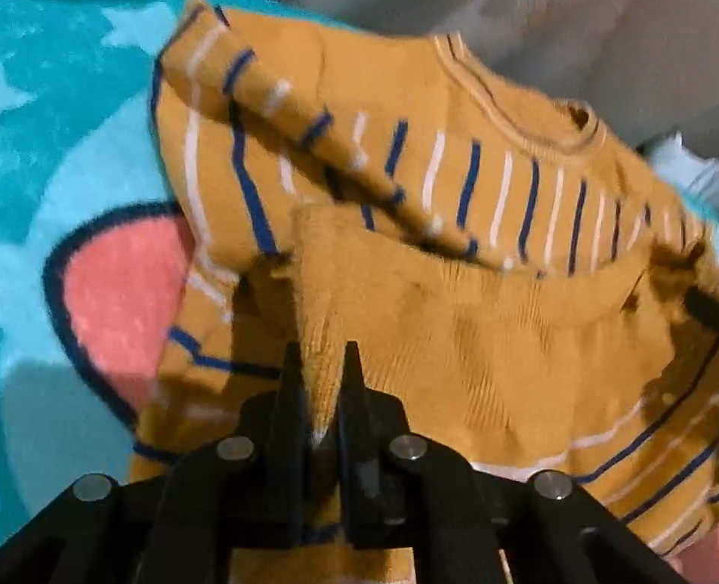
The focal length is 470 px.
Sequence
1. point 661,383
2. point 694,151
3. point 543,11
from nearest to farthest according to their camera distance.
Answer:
point 661,383, point 543,11, point 694,151

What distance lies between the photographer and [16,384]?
0.144m

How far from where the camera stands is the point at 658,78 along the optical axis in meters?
0.323

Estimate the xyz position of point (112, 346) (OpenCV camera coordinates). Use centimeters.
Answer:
(-9.8, 2.4, 16.6)

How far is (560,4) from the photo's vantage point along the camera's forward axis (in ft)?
0.913

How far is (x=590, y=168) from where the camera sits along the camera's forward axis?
0.955ft

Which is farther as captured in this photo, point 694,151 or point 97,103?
point 694,151

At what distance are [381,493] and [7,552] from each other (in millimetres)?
59

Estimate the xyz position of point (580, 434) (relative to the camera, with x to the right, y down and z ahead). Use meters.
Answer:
(0.107, 0.072, 0.200)

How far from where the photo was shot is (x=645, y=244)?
27.7 centimetres

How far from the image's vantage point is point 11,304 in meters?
0.152

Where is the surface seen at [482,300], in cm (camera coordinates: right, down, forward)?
(5.0, 0.4, 18.5)

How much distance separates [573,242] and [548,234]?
0.075 ft

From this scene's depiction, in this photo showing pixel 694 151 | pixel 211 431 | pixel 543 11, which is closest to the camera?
pixel 211 431

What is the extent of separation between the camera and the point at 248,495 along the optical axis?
7.0 centimetres

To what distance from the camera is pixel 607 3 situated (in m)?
0.268

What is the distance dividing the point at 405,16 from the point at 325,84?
0.152m

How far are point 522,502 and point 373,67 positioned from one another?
24.6 centimetres

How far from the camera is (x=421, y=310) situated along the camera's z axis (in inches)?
6.54

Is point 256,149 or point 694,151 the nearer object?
point 256,149

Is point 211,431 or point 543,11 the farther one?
point 543,11

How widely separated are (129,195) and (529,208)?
206 millimetres

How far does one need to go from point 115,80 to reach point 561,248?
264 millimetres
